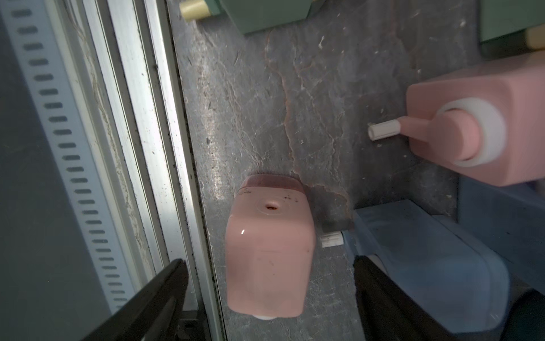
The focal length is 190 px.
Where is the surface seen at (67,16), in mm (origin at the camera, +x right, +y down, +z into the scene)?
(-158, -109, 148)

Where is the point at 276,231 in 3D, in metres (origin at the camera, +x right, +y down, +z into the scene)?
(0.005, 0.034, 0.105)

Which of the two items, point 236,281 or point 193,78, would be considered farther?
point 193,78

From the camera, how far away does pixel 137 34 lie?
0.495ft

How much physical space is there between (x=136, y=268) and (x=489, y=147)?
30.8cm

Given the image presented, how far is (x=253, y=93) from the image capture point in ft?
0.522

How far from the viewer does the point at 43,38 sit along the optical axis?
6.05 inches

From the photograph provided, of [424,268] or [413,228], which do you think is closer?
[424,268]

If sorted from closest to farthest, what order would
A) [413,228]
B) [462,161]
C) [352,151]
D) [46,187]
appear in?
1. [462,161]
2. [413,228]
3. [352,151]
4. [46,187]

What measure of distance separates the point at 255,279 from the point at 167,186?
0.411 ft

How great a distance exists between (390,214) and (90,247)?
0.307 meters

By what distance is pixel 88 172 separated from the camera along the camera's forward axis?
0.185 metres

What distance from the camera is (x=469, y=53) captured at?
146 millimetres

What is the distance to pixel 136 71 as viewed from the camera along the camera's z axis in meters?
0.159

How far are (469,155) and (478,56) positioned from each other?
0.104m

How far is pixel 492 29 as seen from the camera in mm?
141

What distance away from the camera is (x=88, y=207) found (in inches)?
7.73
